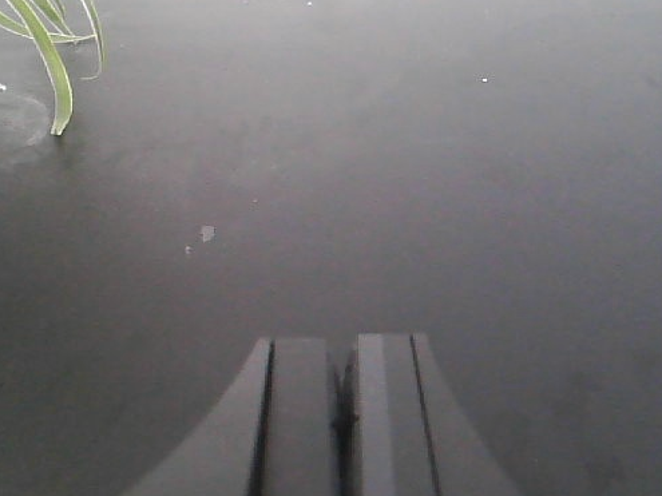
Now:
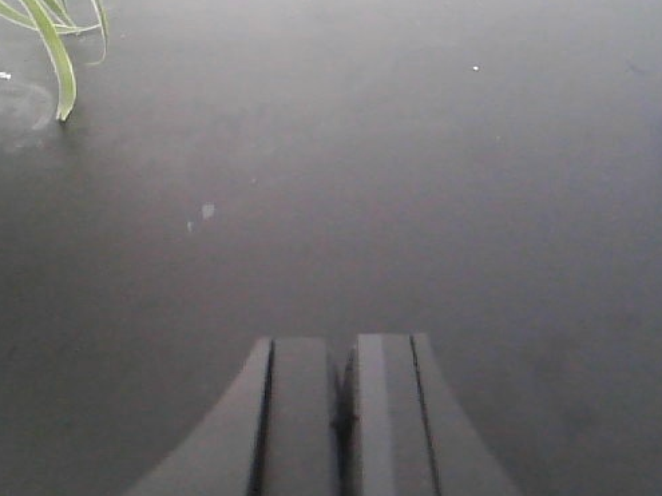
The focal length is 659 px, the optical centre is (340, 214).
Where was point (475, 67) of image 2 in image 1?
[484, 79]
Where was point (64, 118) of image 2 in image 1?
[60, 132]
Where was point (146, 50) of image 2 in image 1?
[146, 59]
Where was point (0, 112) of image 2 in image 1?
out of view
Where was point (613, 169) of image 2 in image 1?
[630, 187]
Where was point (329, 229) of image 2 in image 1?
[335, 251]
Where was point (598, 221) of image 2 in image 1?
[617, 244]
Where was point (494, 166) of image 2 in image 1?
[506, 184]
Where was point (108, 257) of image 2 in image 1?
[104, 282]
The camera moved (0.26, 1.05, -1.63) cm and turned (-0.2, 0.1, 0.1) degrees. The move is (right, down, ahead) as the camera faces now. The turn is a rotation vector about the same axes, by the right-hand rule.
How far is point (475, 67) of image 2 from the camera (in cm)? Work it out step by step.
Same point in image 1: (484, 79)
Lens distortion: small
Without the rotation = (484, 79) rotated by (0.2, -0.1, -0.1) degrees = (483, 76)
Shift in y = 76 - 67 = 9 px, too small to triangulate
Estimated depth ≈ 55.1 cm
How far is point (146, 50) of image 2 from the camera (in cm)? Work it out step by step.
Same point in image 1: (146, 59)
Lens distortion: small
Without the rotation = (146, 59) rotated by (0.2, -0.1, -0.1) degrees = (144, 57)
Shift in y = 57 - 50 = 7 px, too small to triangulate
Estimated depth ≈ 60.5 cm
